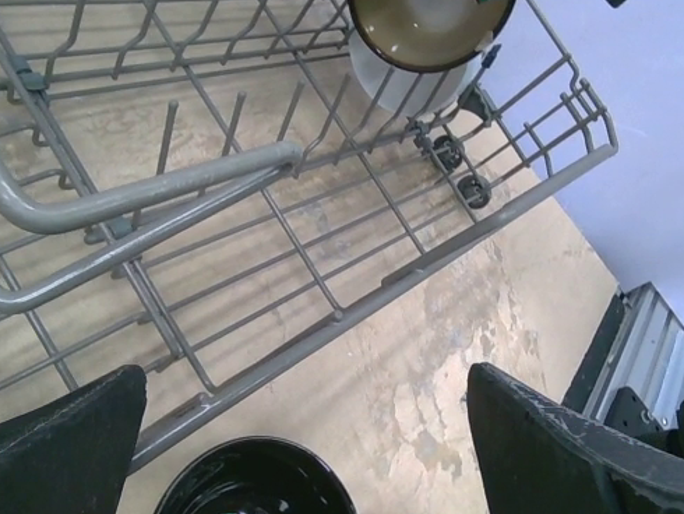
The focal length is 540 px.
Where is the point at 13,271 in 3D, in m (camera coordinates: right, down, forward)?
(-0.181, 0.008, 0.294)

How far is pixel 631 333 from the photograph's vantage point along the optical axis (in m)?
0.64

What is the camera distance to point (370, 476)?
0.36m

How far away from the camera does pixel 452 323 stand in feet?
1.56

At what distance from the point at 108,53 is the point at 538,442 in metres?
0.40

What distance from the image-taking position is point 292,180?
1.445 feet

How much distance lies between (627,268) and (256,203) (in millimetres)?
533

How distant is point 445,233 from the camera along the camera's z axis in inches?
20.73

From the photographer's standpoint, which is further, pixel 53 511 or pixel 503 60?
pixel 503 60

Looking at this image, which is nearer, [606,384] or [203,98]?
[203,98]

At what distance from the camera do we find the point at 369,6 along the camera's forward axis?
0.39 metres

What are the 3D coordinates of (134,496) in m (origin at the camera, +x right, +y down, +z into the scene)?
(-0.110, 0.127, 0.279)

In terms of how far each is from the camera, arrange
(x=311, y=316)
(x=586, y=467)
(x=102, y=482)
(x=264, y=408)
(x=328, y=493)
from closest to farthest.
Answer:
(x=586, y=467)
(x=102, y=482)
(x=328, y=493)
(x=264, y=408)
(x=311, y=316)

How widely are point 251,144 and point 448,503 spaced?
31.1 centimetres

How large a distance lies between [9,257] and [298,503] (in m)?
0.21

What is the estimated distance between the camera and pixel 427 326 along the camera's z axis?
457 mm

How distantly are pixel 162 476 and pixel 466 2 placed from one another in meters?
0.35

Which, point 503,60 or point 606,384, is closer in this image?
point 606,384

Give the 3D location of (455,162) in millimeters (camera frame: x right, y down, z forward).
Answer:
(115, -94, 554)

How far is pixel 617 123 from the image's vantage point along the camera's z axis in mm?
646

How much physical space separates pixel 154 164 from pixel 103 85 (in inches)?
2.60

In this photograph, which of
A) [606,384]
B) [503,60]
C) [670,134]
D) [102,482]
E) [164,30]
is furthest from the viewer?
[503,60]

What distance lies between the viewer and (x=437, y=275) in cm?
49.3
